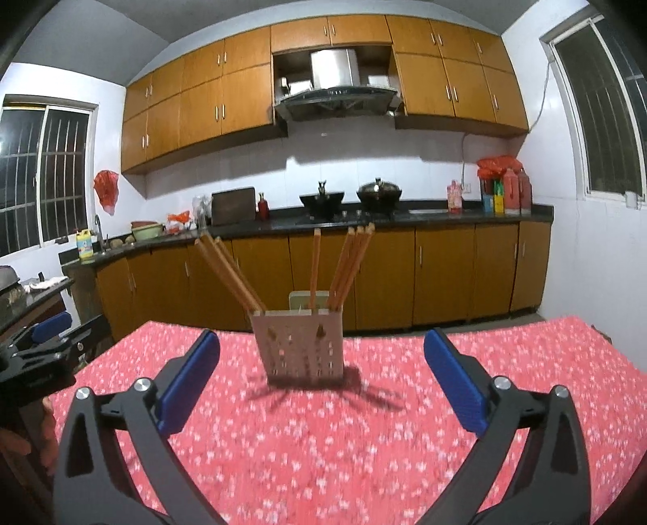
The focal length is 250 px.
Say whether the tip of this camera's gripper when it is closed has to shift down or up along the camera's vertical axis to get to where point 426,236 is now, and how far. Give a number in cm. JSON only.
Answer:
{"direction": "up", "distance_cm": 19.9}

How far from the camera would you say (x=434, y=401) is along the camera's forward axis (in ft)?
1.00

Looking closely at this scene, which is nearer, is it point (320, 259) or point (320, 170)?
point (320, 259)

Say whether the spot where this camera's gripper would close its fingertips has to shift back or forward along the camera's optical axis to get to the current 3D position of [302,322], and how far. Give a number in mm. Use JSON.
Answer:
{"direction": "forward", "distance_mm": 204}

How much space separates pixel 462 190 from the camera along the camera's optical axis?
182.1 cm

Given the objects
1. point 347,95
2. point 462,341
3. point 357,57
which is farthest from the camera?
point 357,57

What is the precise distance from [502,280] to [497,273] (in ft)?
0.25

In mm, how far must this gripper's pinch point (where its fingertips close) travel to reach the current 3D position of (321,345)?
232

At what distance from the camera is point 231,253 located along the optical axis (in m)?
1.55

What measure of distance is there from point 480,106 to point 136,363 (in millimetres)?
2309

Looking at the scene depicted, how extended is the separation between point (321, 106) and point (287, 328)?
170.6 cm

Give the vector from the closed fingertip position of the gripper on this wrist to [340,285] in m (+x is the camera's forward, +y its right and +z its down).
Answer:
(0.172, 0.020, -0.010)

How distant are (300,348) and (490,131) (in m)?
2.27

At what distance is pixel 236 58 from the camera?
1.37 m

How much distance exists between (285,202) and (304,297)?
1.74m

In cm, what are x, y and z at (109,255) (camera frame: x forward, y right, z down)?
(121.0, -143.2, -5.1)

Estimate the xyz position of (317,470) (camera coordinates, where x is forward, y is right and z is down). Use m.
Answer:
(0.216, -0.006, 0.242)

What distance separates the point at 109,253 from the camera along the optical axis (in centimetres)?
129.1

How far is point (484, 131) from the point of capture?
5.152ft

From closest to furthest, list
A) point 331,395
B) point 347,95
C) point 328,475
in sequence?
point 328,475
point 331,395
point 347,95

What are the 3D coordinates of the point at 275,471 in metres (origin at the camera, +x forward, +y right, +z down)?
(0.214, -0.056, 0.247)

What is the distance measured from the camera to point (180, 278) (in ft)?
5.39

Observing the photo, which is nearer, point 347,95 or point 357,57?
point 347,95

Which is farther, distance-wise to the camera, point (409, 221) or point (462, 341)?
point (409, 221)

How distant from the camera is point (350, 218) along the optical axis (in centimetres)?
154.1

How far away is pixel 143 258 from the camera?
153.9cm

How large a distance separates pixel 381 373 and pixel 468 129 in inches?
82.40
